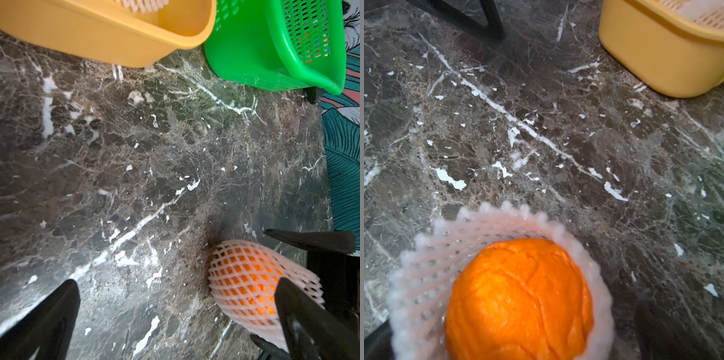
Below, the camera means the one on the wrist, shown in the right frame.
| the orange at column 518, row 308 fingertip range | 0.019 meters |
